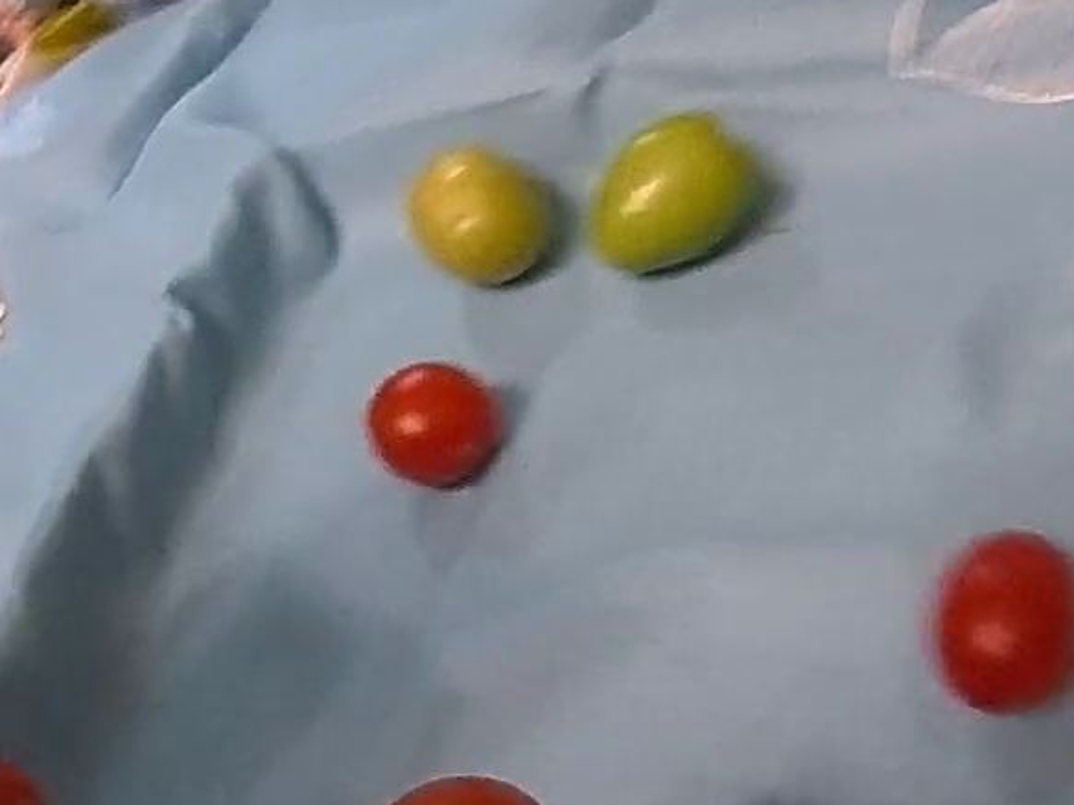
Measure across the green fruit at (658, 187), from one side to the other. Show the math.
True span ≈ 3.3 cm
Edges: (621, 150), (719, 248)
Span in pixels = √((719 − 621)² + (248 − 150)²) = 139 px
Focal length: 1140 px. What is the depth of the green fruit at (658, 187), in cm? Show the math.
Depth = focal length × true span ÷ span in pixels = 1140 × 3.3 ÷ 139 = 27.1 cm
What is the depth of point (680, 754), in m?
0.193
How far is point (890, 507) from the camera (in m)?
0.202
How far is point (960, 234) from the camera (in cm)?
23.2
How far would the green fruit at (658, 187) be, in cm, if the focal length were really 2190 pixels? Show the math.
Depth = focal length × true span ÷ span in pixels = 2190 × 3.3 ÷ 139 = 52.0 cm
